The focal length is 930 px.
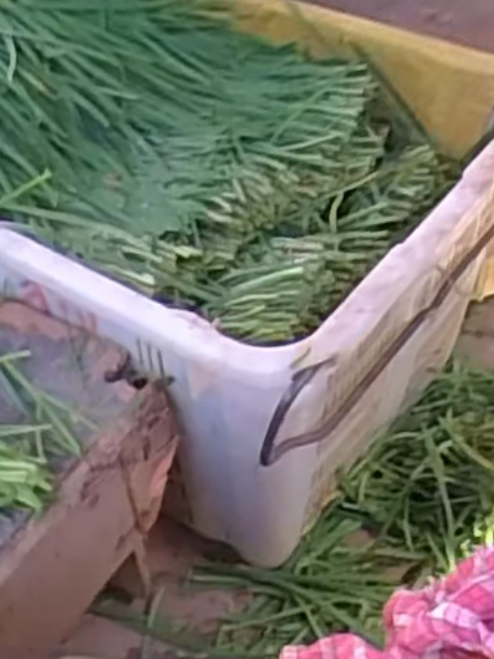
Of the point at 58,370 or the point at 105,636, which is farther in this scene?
the point at 105,636

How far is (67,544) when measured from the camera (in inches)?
27.03

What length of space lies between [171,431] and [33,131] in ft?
1.07

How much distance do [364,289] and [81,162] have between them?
31.9 cm

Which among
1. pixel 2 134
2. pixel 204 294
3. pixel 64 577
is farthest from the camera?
pixel 2 134

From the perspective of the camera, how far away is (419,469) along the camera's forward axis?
953 millimetres

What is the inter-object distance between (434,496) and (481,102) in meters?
0.39

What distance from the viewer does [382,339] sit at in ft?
2.52

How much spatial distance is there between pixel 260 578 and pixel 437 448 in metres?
0.23

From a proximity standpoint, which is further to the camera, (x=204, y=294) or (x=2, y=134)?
(x=2, y=134)

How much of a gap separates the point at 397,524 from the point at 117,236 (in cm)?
41.3

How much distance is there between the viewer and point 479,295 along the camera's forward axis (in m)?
1.18

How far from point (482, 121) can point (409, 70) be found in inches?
3.81

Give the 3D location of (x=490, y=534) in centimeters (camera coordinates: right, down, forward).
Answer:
(23.8, 20.2, 92.3)

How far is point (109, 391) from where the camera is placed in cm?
74.1

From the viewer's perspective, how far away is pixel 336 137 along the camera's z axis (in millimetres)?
914

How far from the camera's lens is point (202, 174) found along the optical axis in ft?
2.74

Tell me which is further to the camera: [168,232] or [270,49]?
[270,49]

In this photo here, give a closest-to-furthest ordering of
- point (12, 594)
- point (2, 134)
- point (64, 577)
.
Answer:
1. point (12, 594)
2. point (64, 577)
3. point (2, 134)

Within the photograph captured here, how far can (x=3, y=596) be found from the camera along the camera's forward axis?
2.077ft

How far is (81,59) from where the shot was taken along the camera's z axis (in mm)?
920

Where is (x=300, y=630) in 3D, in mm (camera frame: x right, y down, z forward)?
(51, 289, 881)

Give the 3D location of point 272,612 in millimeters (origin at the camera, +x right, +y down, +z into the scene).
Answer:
(25, 274, 889)
